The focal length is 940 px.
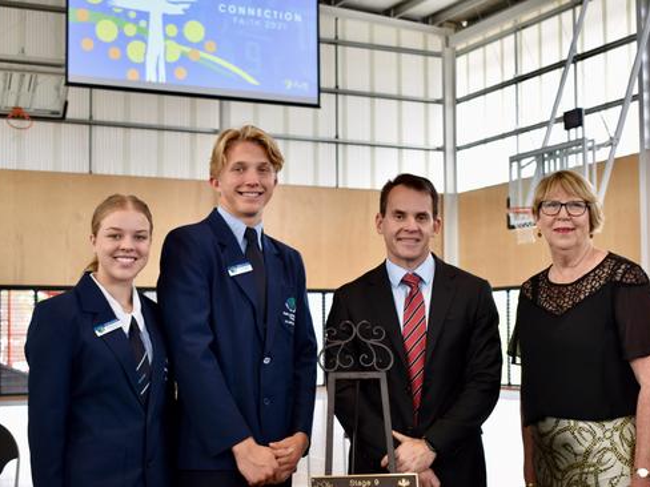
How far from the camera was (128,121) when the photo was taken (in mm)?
21596

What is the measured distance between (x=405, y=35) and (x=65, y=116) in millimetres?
9063

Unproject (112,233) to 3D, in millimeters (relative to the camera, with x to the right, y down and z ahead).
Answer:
(-738, -35, 3286)

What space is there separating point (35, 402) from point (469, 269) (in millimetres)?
21515

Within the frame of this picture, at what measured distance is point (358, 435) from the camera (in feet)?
11.2

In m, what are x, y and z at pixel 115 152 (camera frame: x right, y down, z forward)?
(-4.77, -2.08, 21.50)

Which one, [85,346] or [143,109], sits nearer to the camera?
[85,346]

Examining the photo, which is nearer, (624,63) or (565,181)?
(565,181)

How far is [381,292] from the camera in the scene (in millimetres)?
3540

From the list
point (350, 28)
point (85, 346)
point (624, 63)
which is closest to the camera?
point (85, 346)

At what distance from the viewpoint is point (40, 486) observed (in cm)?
311

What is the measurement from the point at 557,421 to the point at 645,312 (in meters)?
0.51

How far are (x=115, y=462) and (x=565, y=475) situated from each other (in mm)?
1586

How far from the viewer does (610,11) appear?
781 inches

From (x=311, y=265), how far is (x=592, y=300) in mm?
19749

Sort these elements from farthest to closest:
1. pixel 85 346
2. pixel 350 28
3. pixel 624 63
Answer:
pixel 350 28 > pixel 624 63 > pixel 85 346

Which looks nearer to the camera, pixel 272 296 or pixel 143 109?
pixel 272 296

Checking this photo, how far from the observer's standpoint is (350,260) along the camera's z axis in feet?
77.3

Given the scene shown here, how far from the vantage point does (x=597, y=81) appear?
2025 centimetres

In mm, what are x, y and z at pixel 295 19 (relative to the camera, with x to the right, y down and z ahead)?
(-562, -4222, 17668)

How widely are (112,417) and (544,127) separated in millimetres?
19523

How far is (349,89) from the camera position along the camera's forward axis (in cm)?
2388

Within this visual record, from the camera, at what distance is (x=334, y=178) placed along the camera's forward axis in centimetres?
2364
